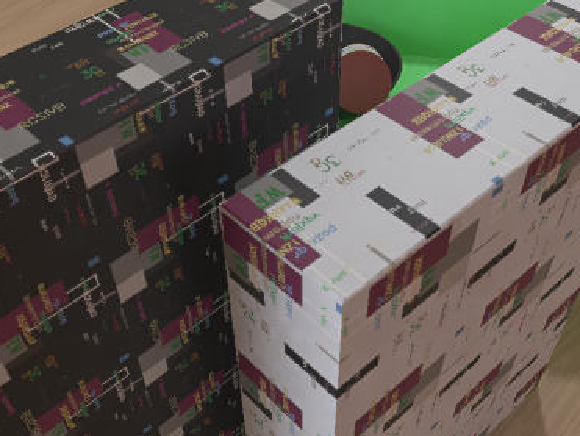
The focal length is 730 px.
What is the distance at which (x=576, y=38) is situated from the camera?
30.3cm

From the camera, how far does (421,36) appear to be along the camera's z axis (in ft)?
2.494

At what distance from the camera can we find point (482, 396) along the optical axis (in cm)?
39.7

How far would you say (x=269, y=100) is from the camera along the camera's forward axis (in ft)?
0.857

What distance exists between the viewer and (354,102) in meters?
0.584

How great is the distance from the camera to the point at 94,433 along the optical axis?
0.949ft
